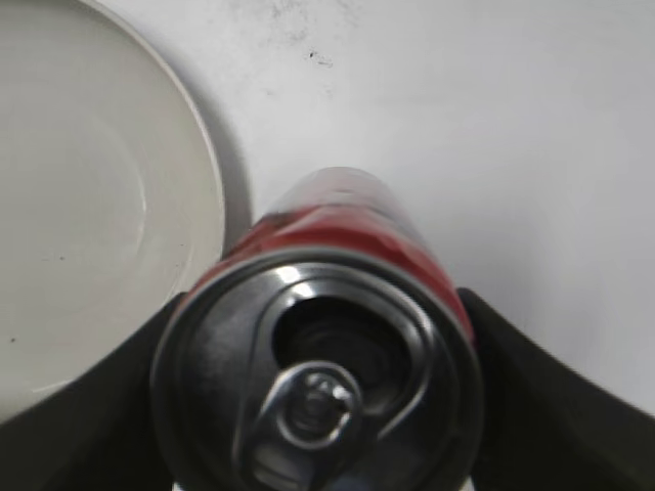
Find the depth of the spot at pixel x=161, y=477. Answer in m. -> 0.089 m
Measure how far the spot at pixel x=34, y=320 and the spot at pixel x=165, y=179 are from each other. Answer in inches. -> 3.7 in
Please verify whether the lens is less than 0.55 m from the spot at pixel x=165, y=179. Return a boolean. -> True
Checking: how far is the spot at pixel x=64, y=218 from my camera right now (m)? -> 0.242 m
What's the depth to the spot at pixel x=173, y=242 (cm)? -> 24.2 cm
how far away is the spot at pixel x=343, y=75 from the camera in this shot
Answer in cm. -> 24.2 cm
